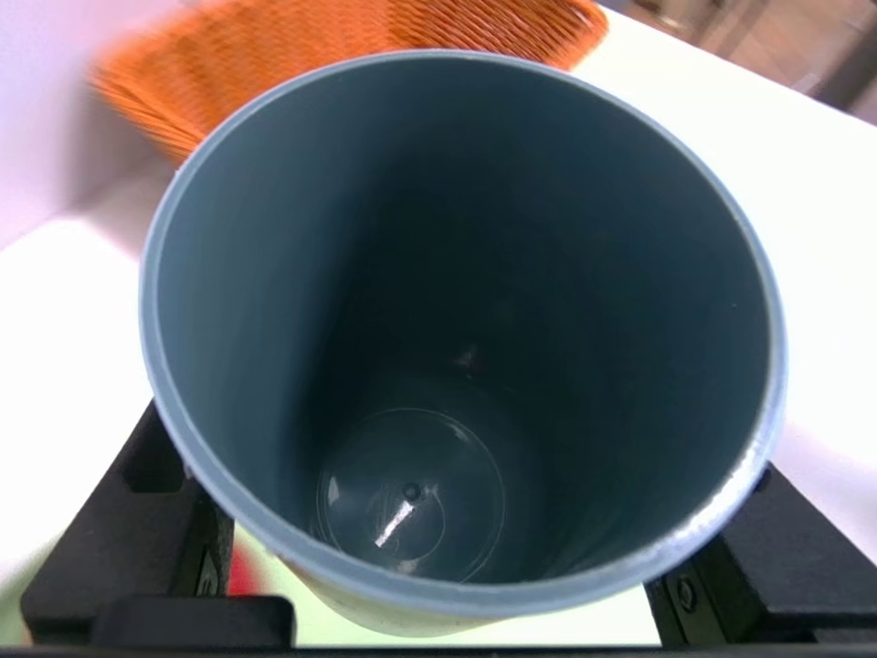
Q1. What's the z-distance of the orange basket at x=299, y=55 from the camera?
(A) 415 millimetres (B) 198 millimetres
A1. (A) 415 millimetres

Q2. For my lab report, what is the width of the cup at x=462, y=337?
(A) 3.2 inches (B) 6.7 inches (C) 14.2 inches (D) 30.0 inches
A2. (A) 3.2 inches

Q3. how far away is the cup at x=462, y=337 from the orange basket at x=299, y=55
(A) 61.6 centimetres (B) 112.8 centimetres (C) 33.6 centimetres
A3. (C) 33.6 centimetres

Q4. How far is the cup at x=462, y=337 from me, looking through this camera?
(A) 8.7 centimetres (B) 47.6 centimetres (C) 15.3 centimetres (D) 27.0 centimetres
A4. (C) 15.3 centimetres

